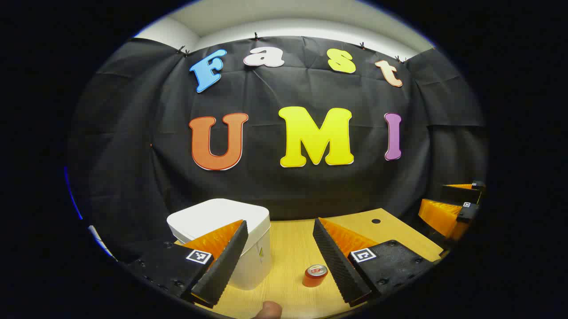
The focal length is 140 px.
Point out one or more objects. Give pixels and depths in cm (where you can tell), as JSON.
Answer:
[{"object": "small red-orange pop can", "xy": [315, 275]}, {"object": "pale wooden bench", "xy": [293, 247], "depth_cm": 45.7}]

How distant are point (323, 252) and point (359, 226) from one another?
2.018 ft

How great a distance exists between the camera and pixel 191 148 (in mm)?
576

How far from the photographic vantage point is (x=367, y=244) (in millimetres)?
78

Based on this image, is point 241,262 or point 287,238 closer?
point 241,262

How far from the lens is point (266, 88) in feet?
1.878

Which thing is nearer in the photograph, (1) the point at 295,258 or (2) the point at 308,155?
(1) the point at 295,258

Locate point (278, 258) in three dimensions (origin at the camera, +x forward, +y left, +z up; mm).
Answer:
(401, 14, -384)

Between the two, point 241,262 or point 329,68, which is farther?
point 329,68

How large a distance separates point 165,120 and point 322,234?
90.7cm

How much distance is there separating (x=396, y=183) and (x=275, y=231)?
0.687m

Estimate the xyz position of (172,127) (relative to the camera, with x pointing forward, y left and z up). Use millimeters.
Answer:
(570, 595, 221)

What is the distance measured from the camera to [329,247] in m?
0.090

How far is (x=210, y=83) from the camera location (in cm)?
57.3

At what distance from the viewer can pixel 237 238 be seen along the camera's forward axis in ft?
0.349

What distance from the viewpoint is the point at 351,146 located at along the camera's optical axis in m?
0.574

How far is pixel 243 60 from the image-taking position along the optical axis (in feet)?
1.822

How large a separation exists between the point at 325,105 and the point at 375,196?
587mm
